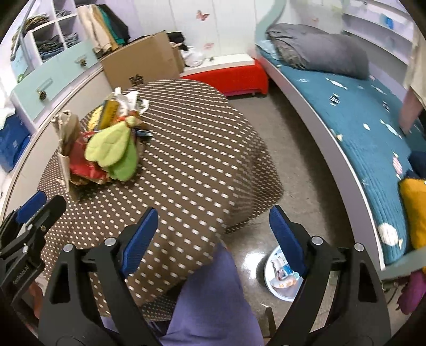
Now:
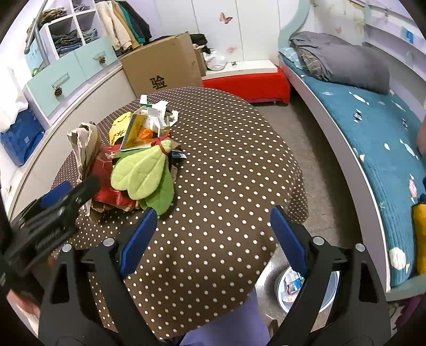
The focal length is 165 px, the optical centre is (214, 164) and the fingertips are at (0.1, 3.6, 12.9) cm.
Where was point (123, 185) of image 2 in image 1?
[94, 156]
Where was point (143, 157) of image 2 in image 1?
[110, 131]
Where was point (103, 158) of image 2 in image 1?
[81, 141]
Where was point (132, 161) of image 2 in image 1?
[102, 136]
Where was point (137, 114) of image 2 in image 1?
[109, 100]
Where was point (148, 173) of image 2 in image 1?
[114, 143]
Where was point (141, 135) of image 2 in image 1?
[114, 121]
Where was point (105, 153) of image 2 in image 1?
[83, 137]
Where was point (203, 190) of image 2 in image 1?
[167, 162]
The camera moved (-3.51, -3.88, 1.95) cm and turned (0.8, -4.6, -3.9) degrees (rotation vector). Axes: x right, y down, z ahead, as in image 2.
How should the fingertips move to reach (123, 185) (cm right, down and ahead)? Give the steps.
Same point in image 1: (94, 156)
Lens distortion: too large to triangulate
Depth: about 15.2 cm
Right of the camera: about -9.5 cm
Down from the camera: about 2.3 cm
Offset = (right, down, depth) - fingertips = (-9.5, 2.3, 15.2) - (0.1, 3.6, 12.9) = (-9.6, -1.3, 2.3) cm
Would closing now pinch that exact spot? no
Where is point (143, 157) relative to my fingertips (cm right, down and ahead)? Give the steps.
Same point in image 1: (110, 131)
Lens distortion: too large to triangulate
Depth: about 15.8 cm
Right of the camera: about -7.3 cm
Down from the camera: about -0.7 cm
Offset = (right, down, depth) - fingertips = (-7.3, -0.7, 15.8) - (0.1, 3.6, 12.9) = (-7.4, -4.3, 2.9) cm
Would closing now pinch that exact spot? no
